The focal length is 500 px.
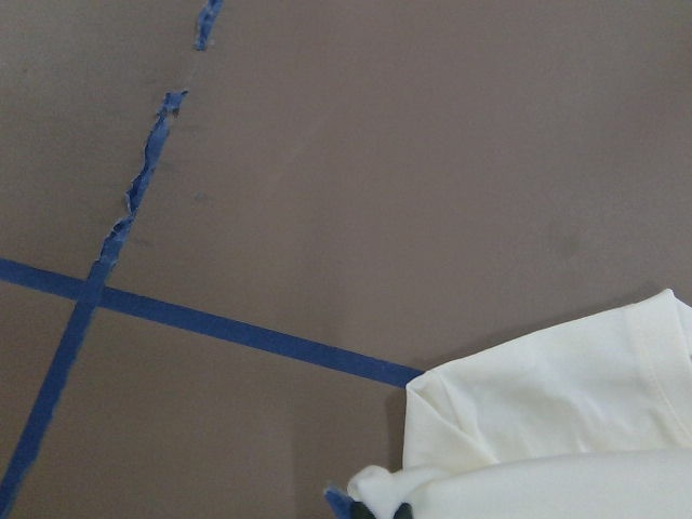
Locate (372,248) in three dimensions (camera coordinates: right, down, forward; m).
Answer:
(0.013, -0.007, 0.255)

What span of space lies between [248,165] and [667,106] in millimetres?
245

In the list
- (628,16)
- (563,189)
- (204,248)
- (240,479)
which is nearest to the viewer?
(240,479)

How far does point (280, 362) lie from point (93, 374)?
84 mm

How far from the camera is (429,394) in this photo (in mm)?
234

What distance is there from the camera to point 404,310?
247 millimetres

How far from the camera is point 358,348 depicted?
24.1 centimetres

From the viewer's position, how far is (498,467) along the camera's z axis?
0.224m

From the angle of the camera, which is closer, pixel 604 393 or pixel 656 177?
pixel 604 393

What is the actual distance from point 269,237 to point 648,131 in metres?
0.223

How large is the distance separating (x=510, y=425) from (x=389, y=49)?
0.213 meters

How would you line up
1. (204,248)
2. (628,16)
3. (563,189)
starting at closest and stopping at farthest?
(204,248)
(563,189)
(628,16)

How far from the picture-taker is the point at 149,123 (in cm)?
26.6

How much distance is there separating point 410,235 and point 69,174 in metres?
0.175

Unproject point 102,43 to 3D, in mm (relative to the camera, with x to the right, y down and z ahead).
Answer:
(-135, -121, 277)

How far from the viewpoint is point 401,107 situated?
0.279 meters

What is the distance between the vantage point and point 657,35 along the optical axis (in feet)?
1.008

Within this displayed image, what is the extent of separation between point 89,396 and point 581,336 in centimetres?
23.3

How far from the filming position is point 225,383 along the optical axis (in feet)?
0.759

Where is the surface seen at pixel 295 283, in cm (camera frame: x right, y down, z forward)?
(-2.5, 1.0, 24.7)

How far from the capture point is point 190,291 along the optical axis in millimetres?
242

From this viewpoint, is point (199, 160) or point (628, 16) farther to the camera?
point (628, 16)
